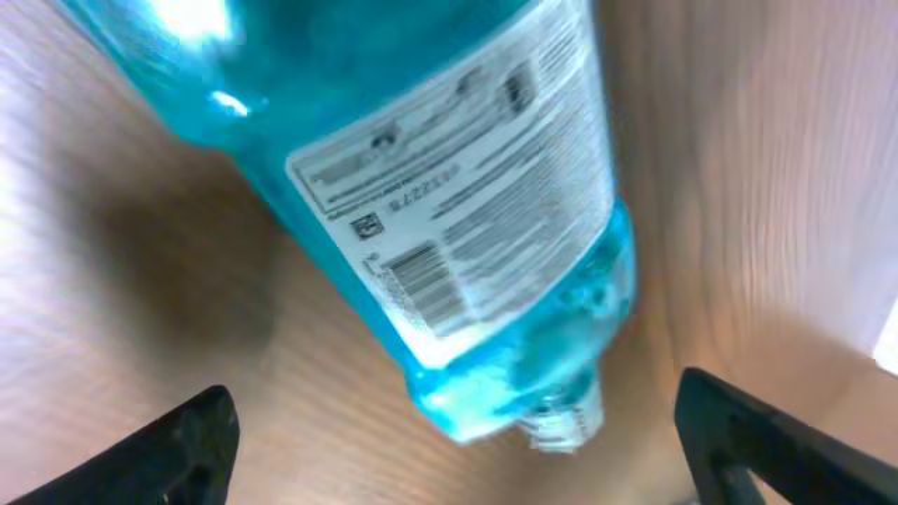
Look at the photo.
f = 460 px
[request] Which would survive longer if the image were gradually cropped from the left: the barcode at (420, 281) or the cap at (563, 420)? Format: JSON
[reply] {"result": "the cap"}
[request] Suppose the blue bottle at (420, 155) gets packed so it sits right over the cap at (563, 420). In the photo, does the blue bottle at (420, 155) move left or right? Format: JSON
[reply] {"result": "right"}
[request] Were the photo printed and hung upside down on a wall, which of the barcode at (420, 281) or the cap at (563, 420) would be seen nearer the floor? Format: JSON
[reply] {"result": "the barcode"}
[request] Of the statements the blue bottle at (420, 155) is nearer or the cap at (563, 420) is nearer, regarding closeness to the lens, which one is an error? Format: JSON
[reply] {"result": "the cap is nearer"}
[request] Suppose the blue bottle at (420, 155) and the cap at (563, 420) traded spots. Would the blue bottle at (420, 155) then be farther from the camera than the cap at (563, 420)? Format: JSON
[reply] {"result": "yes"}
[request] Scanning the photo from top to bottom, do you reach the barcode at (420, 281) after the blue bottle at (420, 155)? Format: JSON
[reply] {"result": "yes"}
